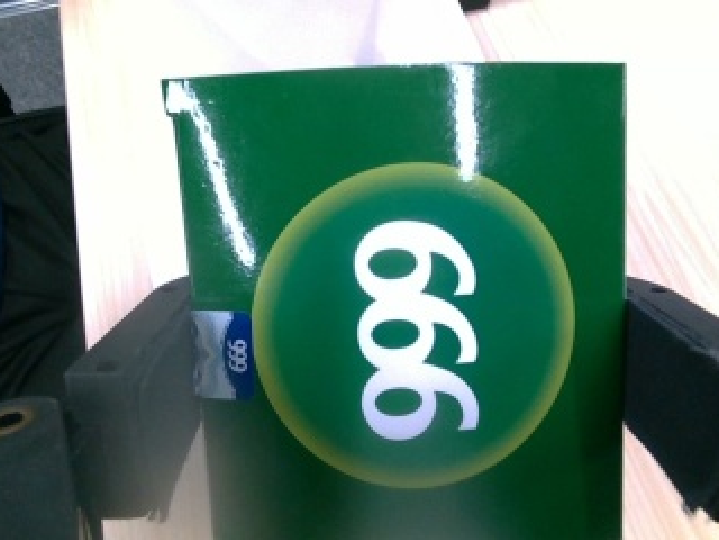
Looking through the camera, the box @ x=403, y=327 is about 81 mm away.
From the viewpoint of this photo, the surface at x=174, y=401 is 78 mm away.
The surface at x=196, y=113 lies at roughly 79 mm from the camera.
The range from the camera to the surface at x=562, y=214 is 80 mm.
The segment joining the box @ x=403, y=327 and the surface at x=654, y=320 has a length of 40 mm.
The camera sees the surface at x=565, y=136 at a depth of 78 mm.
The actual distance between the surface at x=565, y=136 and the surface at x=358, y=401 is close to 55 mm.
